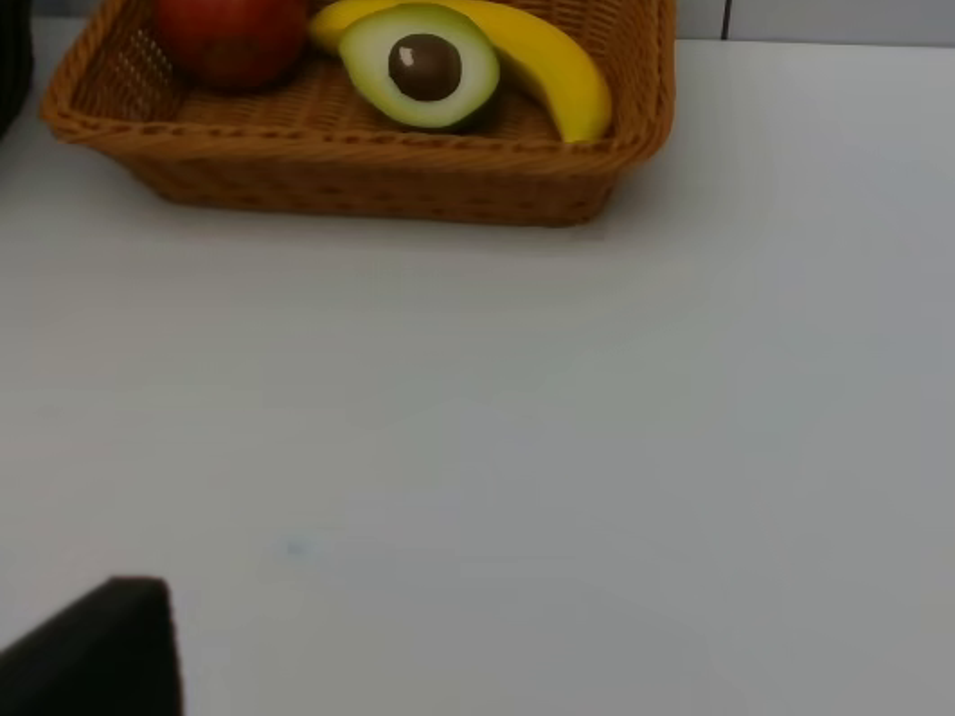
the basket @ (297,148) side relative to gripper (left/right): left
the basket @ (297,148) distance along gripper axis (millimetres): 386
